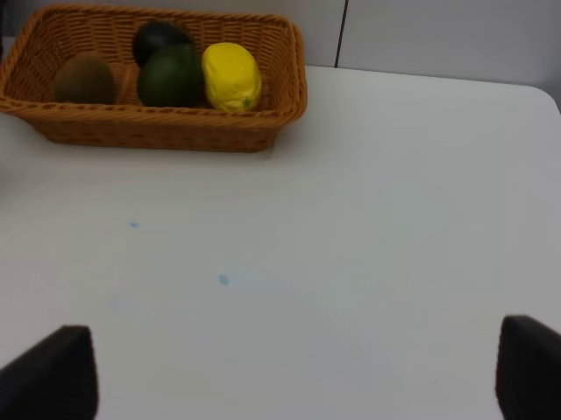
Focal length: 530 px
the orange basket at (159, 131) side relative to gripper (left/right)	left
